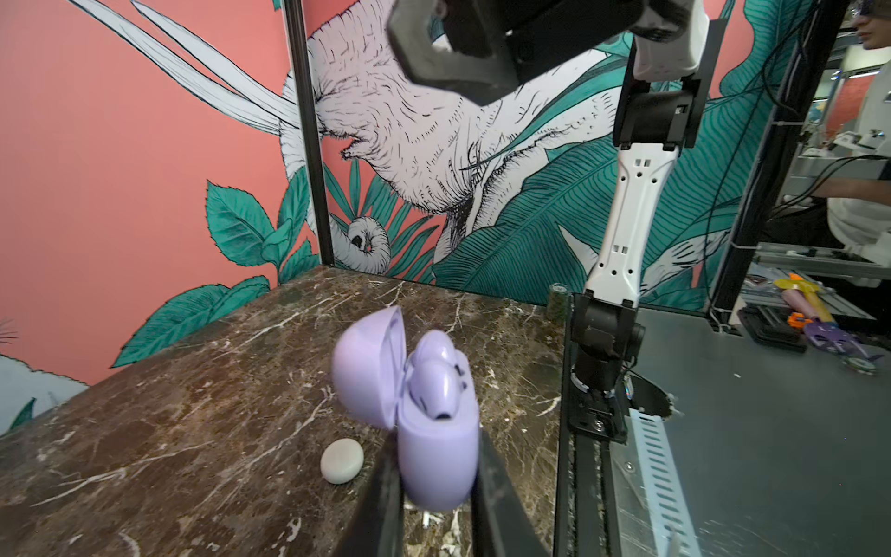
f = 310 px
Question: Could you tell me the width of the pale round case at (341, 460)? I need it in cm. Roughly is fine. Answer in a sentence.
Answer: My estimate is 5 cm.

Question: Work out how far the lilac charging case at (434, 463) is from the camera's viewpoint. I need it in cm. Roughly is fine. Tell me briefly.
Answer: Looks like 7 cm.

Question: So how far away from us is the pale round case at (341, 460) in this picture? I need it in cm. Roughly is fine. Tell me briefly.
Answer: Estimated at 37 cm.

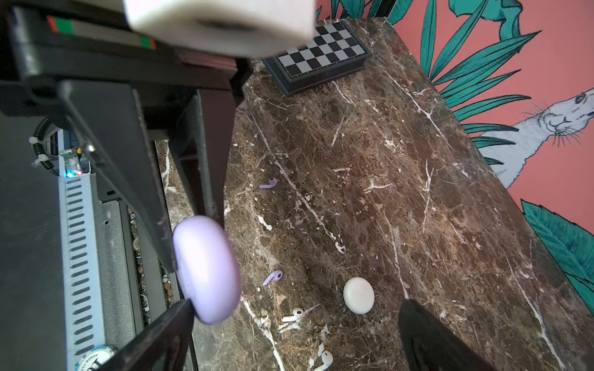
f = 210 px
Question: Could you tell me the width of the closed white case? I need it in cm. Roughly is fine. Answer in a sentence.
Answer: My estimate is 5 cm.

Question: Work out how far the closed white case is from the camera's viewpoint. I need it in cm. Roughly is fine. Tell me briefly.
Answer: Looks like 32 cm.

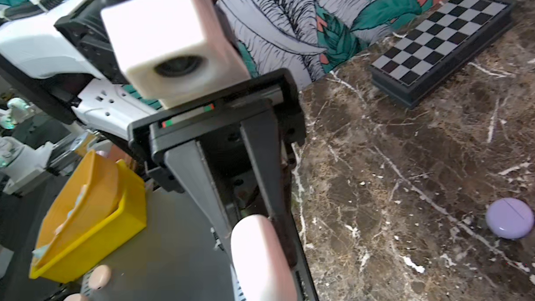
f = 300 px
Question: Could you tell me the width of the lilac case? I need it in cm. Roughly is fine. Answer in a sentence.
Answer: My estimate is 5 cm.

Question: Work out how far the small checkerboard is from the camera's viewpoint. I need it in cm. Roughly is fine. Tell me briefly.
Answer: Looks like 54 cm.

